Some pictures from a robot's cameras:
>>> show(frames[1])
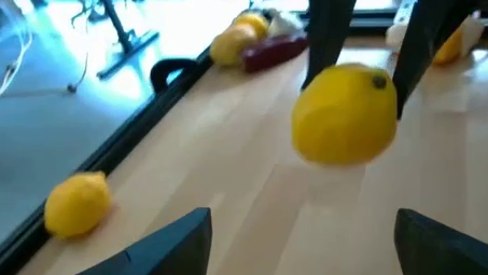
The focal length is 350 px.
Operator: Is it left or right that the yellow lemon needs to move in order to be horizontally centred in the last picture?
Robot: left
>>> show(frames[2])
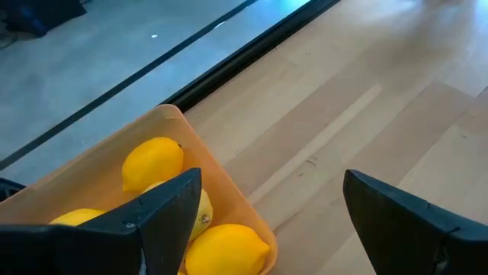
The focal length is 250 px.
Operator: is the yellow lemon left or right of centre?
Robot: left
